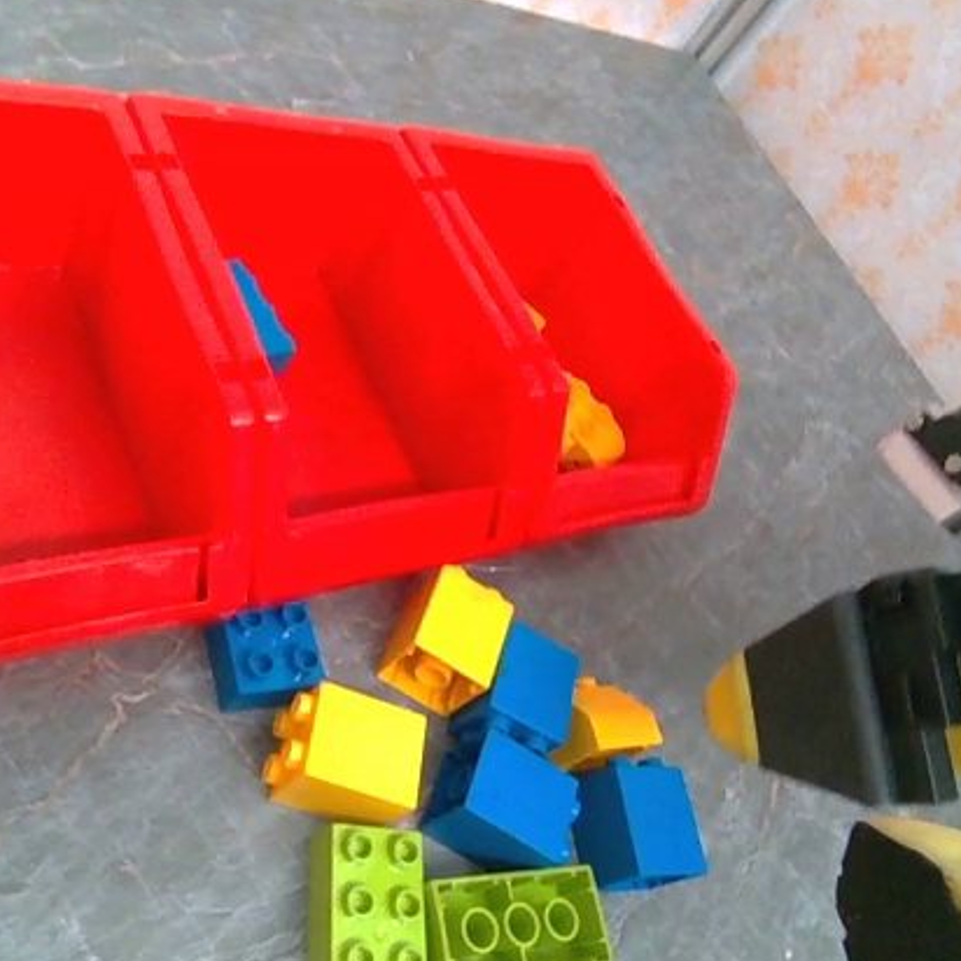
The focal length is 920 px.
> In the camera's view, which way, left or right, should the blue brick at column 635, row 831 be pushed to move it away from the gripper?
Right.
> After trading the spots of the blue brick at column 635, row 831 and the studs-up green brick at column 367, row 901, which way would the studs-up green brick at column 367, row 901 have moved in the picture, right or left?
Right.
